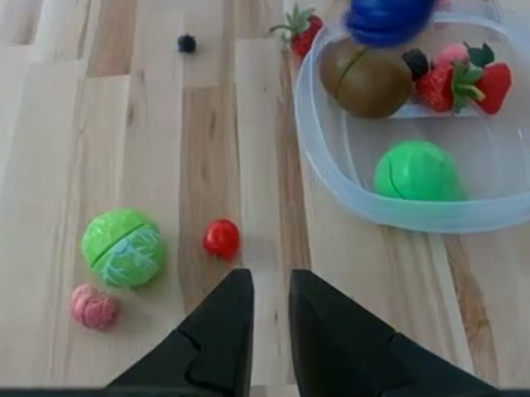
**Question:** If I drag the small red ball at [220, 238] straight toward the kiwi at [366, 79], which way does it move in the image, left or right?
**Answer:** Right.

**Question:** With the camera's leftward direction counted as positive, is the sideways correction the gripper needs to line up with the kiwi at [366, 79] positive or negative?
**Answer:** Negative.

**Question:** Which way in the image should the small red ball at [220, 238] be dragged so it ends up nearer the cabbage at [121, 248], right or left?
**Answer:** Left.

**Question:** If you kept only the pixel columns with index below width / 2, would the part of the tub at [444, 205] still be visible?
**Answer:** No.

